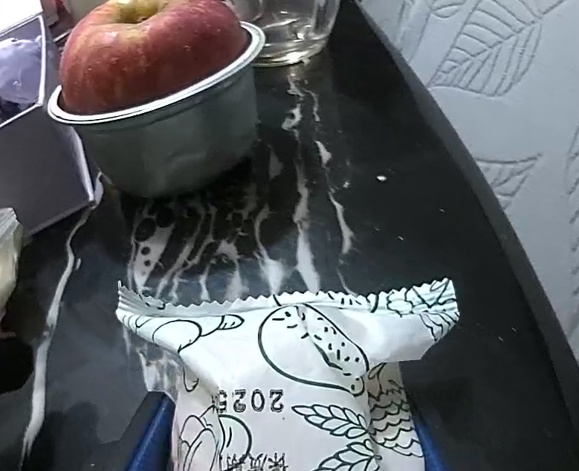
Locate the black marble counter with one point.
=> [355, 188]
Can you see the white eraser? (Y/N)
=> N
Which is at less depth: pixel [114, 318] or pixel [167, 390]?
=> pixel [167, 390]
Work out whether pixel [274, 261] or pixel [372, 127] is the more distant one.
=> pixel [372, 127]
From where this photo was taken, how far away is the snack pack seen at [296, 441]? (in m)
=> 0.075
